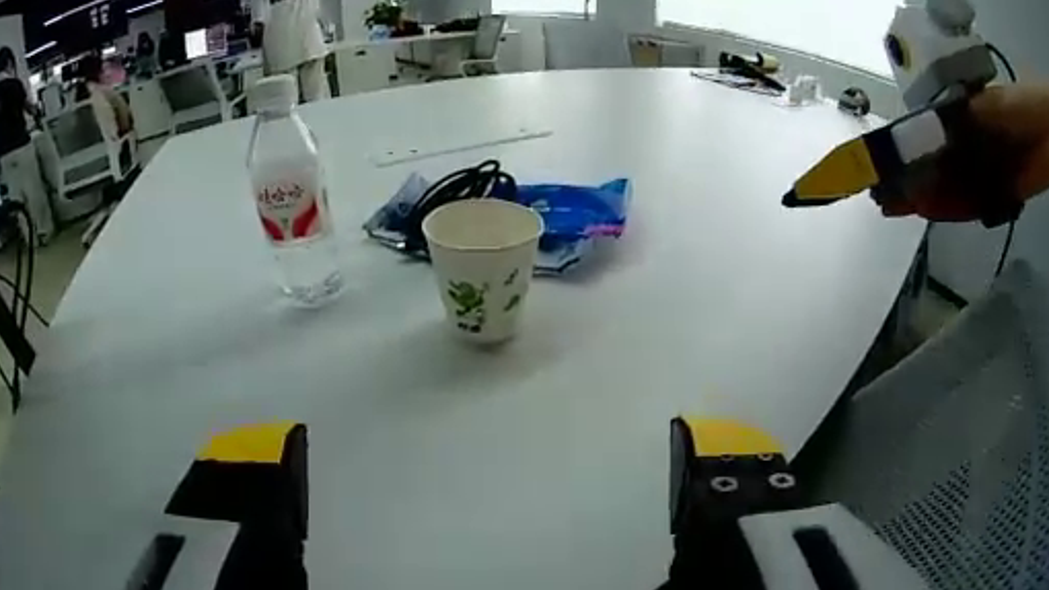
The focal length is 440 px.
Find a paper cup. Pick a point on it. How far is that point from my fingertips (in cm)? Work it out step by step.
Where the fingertips would meet: pixel (479, 401), depth ≈ 12.4 cm
Paper cup: pixel (486, 227), depth ≈ 29.6 cm
Forward = object depth - fingertip depth = 29.6 - 12.4 = 17.2 cm
Right of the fingertips ≈ 0.1 cm
Down from the fingertips ≈ -5.5 cm
Distance = √(forward² + right² + down²) = √(17.2² + 0.1² + (-5.5)²) = 18.1 cm
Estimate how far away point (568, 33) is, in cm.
176.6
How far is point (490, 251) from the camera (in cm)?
24.3
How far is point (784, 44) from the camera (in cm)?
193.1
